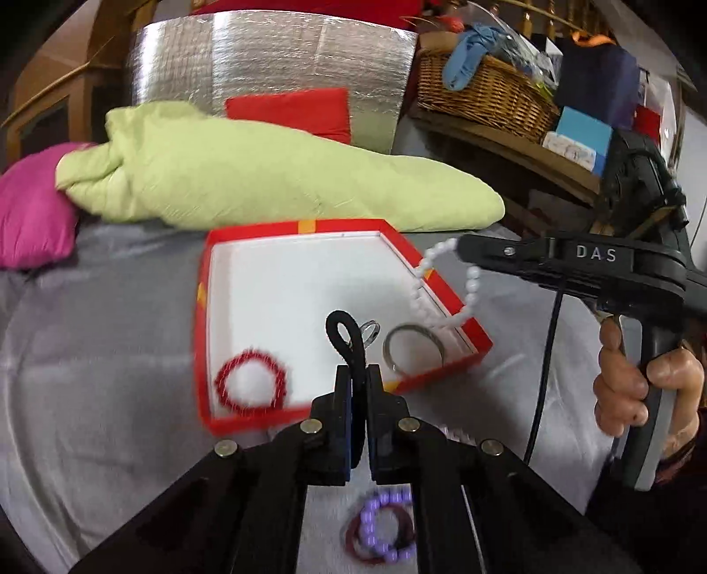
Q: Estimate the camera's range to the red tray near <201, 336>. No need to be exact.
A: 22 cm, roughly.
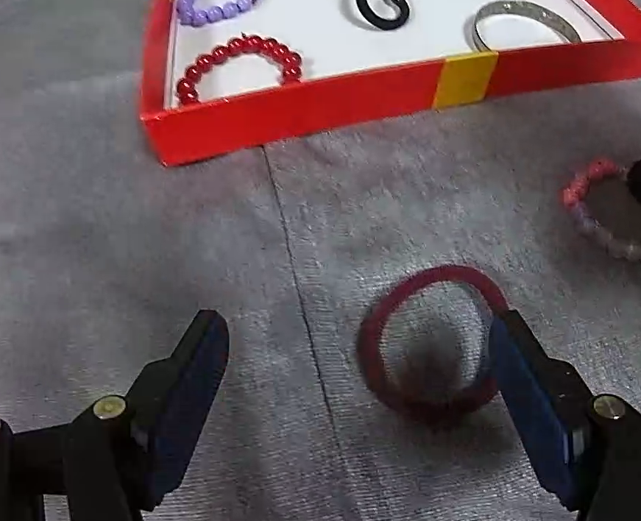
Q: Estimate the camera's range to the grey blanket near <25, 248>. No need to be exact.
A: 17 cm, roughly.
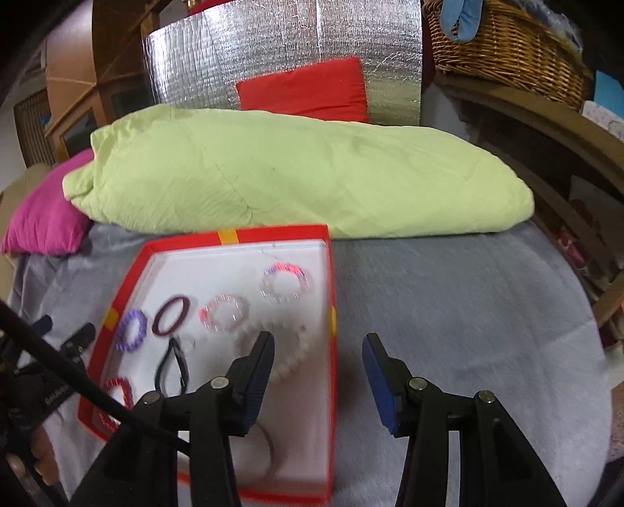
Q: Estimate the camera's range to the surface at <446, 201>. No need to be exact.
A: 25 cm, roughly.
